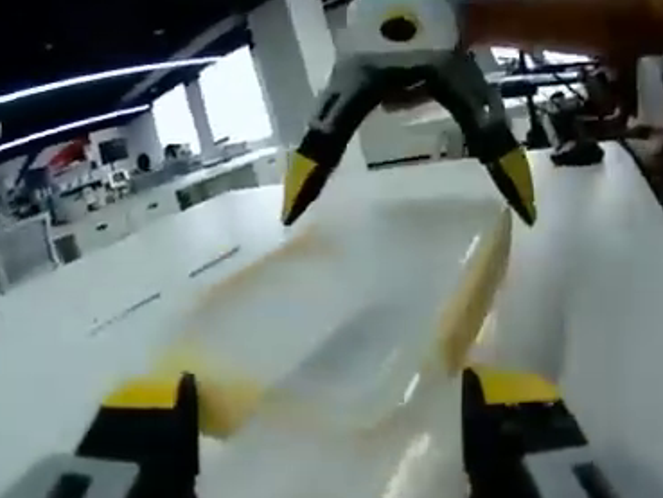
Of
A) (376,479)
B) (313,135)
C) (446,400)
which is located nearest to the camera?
(376,479)

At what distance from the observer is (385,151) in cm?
498.3

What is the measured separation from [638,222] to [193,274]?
22.19 inches

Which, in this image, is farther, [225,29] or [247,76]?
[247,76]

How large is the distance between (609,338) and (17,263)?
7.417ft

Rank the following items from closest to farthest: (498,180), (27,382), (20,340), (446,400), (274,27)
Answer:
(446,400) < (498,180) < (27,382) < (20,340) < (274,27)

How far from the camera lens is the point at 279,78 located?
13.438 ft

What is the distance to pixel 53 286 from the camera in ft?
2.193

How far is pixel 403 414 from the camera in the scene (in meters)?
0.193

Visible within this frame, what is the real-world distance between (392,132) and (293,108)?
1.411 m

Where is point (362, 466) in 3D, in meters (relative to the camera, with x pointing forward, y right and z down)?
(0.166, 0.015, 0.109)

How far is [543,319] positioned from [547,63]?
4.770 ft

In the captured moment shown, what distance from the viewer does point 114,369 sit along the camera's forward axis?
30.7 centimetres

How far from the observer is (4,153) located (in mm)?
4235

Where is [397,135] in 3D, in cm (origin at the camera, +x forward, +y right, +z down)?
(479.7, 88.6, -148.0)

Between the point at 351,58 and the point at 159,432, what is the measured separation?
25.1 cm

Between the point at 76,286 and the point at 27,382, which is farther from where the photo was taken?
the point at 76,286

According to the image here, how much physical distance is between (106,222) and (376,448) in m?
2.436

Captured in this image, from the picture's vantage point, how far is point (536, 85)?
68.1 centimetres

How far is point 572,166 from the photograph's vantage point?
508mm

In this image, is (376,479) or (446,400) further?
(446,400)

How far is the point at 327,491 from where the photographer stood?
0.156 meters

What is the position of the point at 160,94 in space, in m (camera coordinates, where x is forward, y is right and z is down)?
(5.108, -2.670, -2.337)
